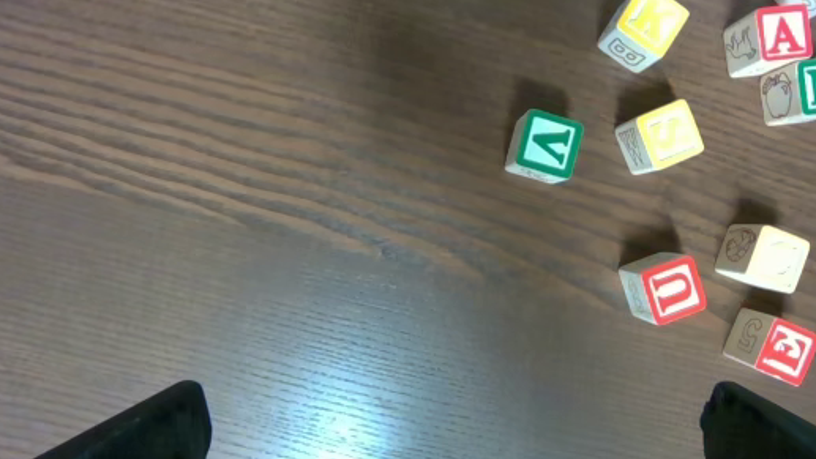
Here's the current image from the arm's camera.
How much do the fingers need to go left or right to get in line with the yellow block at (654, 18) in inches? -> 4.1 right
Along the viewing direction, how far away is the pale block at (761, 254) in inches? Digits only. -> 10.7
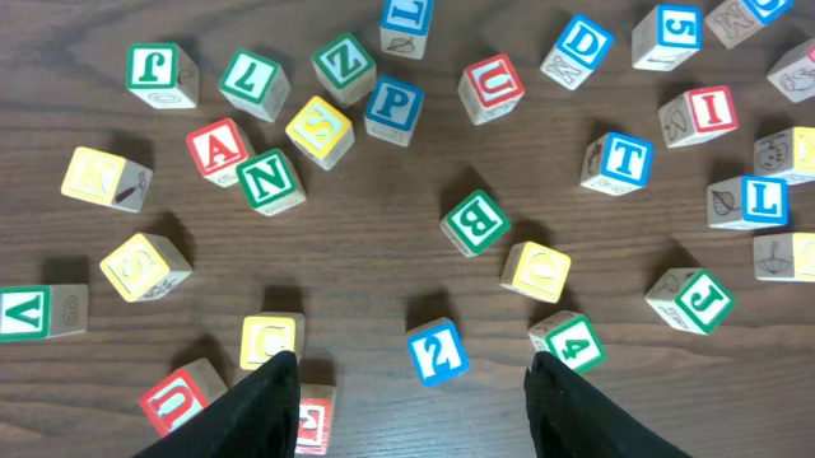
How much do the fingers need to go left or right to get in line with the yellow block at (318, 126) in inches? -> 2.2 left
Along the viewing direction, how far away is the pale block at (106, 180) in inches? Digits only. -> 9.5
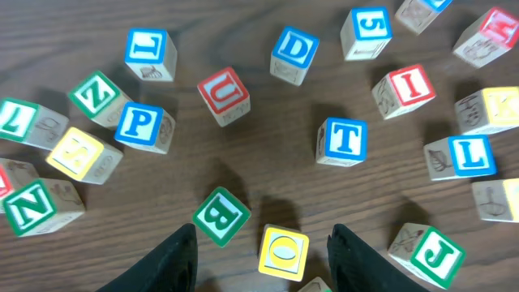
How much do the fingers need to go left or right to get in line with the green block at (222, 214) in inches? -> 1.0 left
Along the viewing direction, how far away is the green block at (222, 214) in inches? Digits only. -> 7.0
